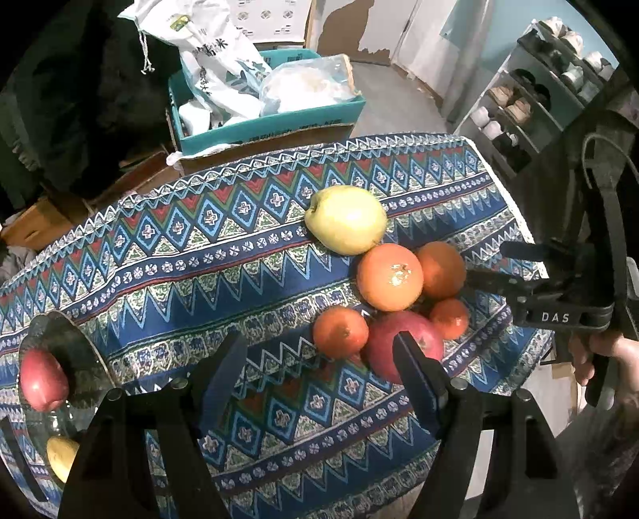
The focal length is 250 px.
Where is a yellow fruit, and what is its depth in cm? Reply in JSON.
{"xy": [344, 216], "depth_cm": 21.3}
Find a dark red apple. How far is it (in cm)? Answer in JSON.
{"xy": [389, 325], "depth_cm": 20.1}
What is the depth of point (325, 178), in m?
0.268
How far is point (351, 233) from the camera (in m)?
0.217
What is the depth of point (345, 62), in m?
0.306
